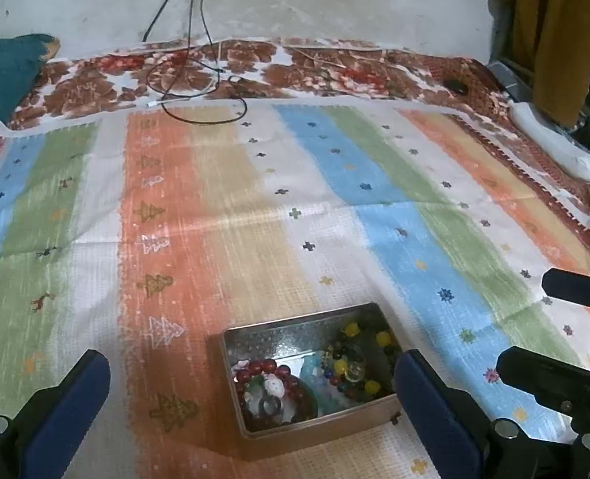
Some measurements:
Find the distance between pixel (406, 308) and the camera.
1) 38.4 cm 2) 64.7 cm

1)

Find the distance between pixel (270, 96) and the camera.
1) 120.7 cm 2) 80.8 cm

2)

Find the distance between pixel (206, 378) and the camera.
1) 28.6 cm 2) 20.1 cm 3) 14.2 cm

1)

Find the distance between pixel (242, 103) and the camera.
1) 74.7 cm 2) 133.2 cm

1)

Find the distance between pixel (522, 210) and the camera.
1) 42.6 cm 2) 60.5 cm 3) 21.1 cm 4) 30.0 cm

2)

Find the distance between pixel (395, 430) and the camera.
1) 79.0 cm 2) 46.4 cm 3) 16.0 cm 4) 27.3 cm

4)

